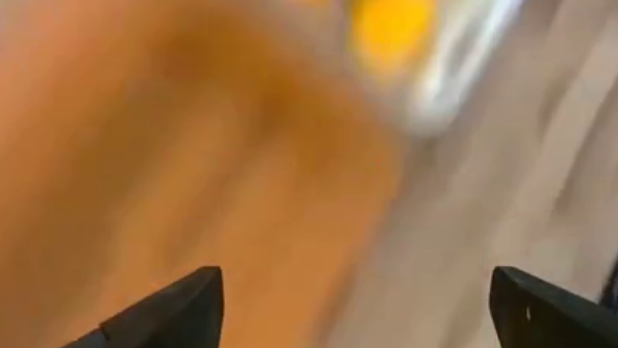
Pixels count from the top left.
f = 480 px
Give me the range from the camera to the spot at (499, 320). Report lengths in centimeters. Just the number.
10.0
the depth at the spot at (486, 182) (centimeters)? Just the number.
36.4
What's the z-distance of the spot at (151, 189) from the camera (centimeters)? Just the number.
27.2
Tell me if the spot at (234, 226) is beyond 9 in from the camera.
yes
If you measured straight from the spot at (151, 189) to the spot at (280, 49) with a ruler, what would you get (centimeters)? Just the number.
11.6
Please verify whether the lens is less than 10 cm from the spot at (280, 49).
no
